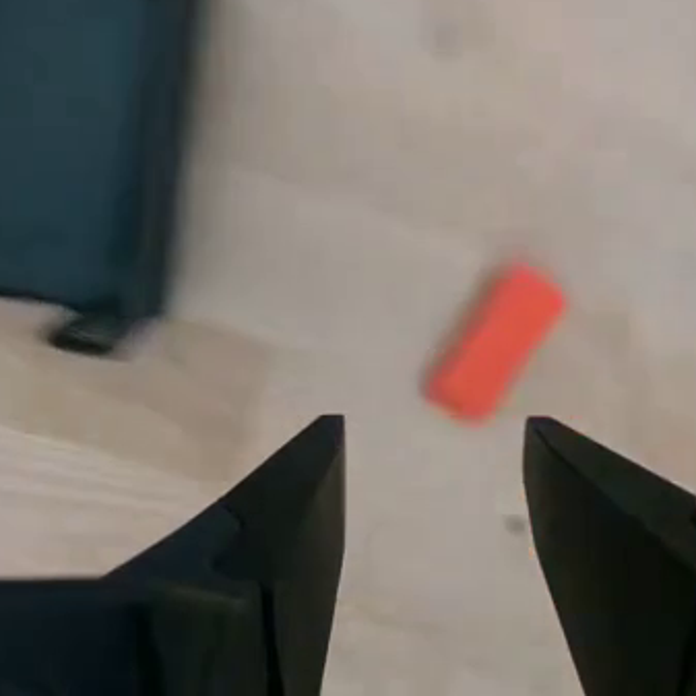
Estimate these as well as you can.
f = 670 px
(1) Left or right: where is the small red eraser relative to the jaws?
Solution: From the hand's current position, the small red eraser is to the right.
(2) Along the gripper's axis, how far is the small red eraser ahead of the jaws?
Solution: To be level with the small red eraser, the gripper must still advance 0.103 metres.
